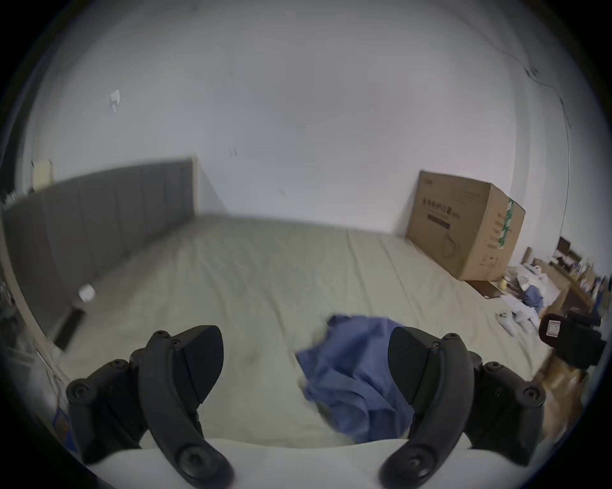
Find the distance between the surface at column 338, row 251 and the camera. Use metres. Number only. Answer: 0.792
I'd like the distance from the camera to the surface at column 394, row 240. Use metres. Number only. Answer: 1.081
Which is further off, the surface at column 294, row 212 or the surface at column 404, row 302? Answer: surface at column 294, row 212
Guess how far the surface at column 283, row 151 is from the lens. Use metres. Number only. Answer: 0.988
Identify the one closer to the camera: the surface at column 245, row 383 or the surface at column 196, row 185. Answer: surface at column 245, row 383
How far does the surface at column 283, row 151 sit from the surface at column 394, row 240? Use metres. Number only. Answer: 0.886
